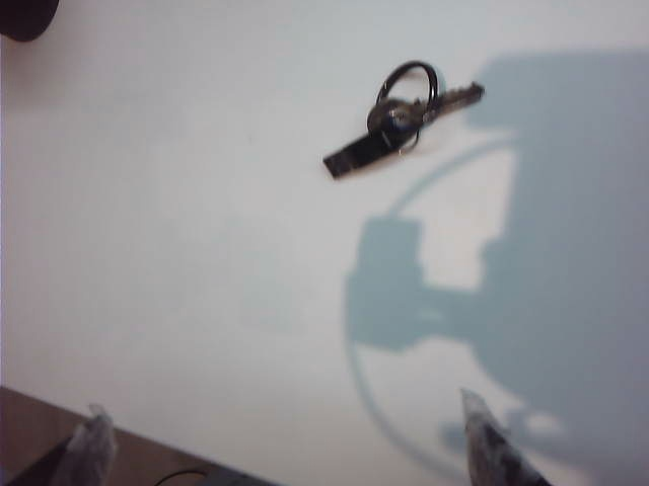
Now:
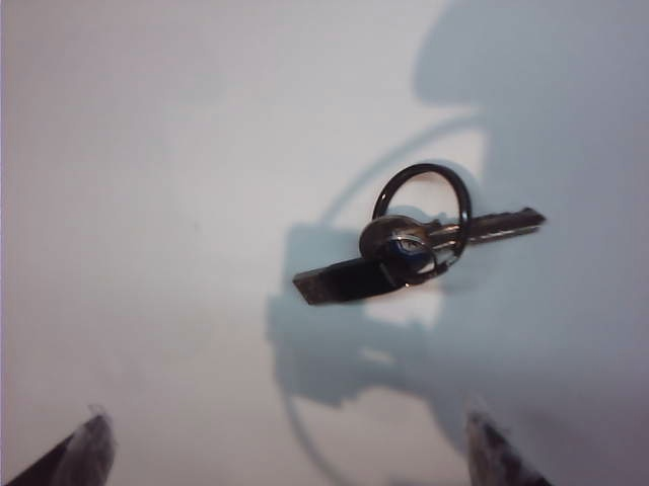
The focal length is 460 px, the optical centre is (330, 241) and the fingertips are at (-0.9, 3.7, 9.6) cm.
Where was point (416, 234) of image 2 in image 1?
[404, 110]
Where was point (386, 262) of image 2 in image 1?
[386, 130]
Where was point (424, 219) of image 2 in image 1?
[409, 101]
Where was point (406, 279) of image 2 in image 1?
[398, 139]
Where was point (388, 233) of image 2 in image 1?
[387, 110]
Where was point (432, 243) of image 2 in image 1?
[414, 115]
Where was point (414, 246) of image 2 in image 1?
[403, 119]
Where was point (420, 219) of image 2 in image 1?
[406, 101]
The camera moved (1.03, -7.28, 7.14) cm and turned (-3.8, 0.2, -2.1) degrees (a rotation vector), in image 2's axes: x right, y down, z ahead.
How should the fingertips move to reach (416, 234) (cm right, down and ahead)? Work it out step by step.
Match in image 1: (404, 110)
Lens distortion: small
Without the rotation = (404, 110) rotated by (3.8, -0.2, 2.1) degrees = (409, 79)
Shift in y = 79 - 234 = -155 px
Pixels from centre = 79 - 241 = -162 px
Depth = (focal length × move down - pixels from centre × move ahead) / shift = (460 × (-7.28) - (-162) × 7.14) / (-155) = (-3348.8 - (-1156.68)) / (-155) = -2192.12 / (-155) = 14.1 cm
Right of the camera = (x - centre x) × depth / focal length = (416 - 330) × 14.1 / 460 = 2.6 cm
Down from the camera = (y - centre y) × depth / focal length = (234 - 241) × 14.1 / 460 = -0.2 cm
Offset = (right, down, depth) - fingertips = (2.6, -0.2, 14.1) - (-0.9, 3.7, 9.6) = (3.5, -3.9, 4.5) cm
If I closed now, would that point be between the fingertips? no
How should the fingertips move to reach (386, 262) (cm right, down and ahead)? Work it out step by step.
Match in image 1: (386, 130)
Lens distortion: small
Without the rotation = (386, 130) rotated by (3.8, -0.2, 2.1) degrees = (390, 99)
Shift in y = 99 - 262 = -163 px
Pixels from centre = 99 - 241 = -142 px
Depth = (focal length × move down - pixels from centre × move ahead) / shift = (460 × (-7.28) - (-142) × 7.14) / (-163) = (-3348.8 - (-1013.88)) / (-163) = -2334.92 / (-163) = 14.3 cm
Right of the camera = (x - centre x) × depth / focal length = (386 - 330) × 14.3 / 460 = 1.7 cm
Down from the camera = (y - centre y) × depth / focal length = (262 - 241) × 14.3 / 460 = 0.7 cm
Offset = (right, down, depth) - fingertips = (1.7, 0.7, 14.3) - (-0.9, 3.7, 9.6) = (2.6, -3.0, 4.7) cm
If I closed now, would that point be between the fingertips? no
